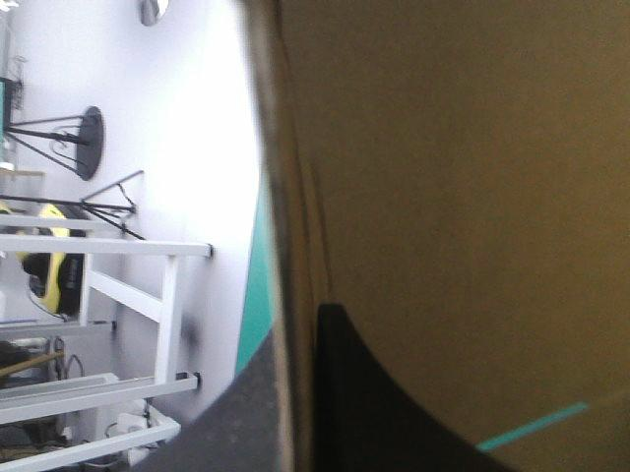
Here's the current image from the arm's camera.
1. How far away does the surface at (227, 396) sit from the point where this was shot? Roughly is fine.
8cm
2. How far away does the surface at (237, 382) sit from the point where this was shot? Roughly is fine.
8cm
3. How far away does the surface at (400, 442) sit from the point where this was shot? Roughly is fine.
6cm
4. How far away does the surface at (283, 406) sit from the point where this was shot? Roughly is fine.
7cm
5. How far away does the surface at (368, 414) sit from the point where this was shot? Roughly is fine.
7cm
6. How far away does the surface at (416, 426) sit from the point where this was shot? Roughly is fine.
7cm
